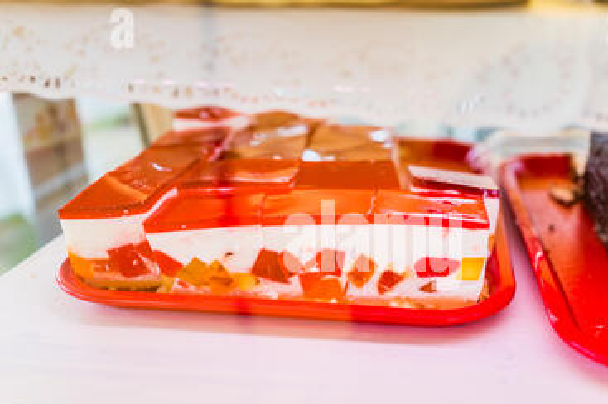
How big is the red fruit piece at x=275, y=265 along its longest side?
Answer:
1 in.
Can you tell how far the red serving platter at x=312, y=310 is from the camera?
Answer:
I'd estimate 17 in.
